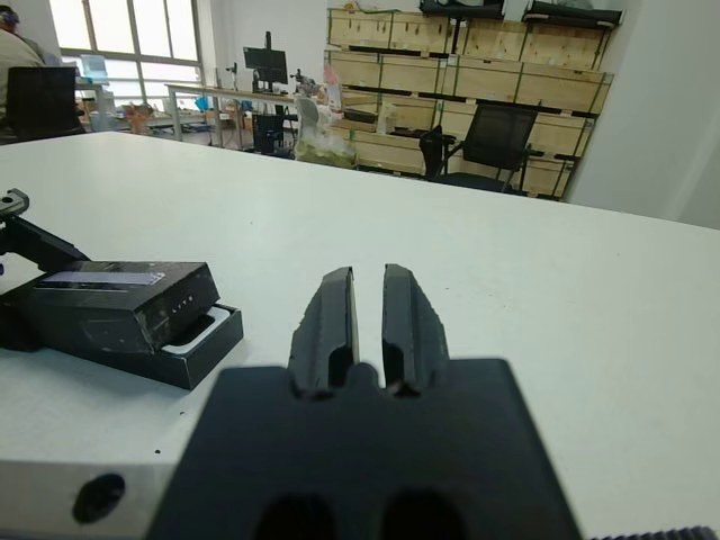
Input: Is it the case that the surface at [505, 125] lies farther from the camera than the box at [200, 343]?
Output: Yes
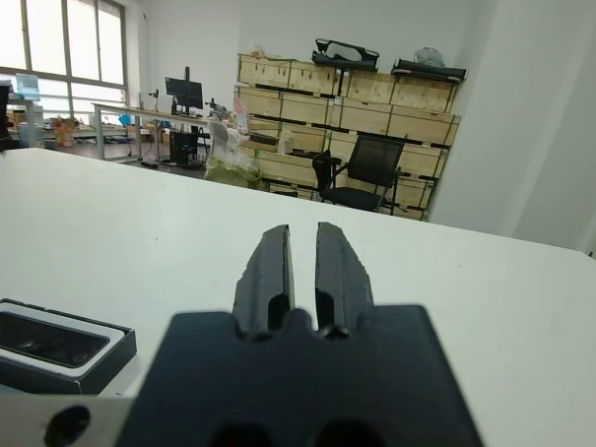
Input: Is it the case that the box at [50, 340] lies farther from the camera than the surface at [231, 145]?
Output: No
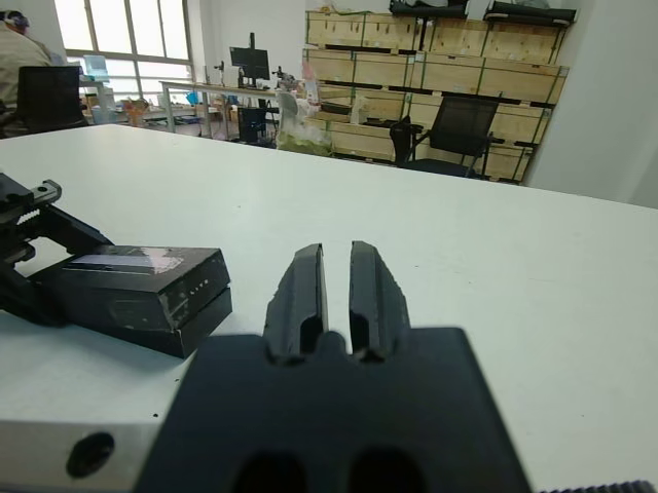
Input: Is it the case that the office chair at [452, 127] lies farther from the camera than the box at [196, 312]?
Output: Yes
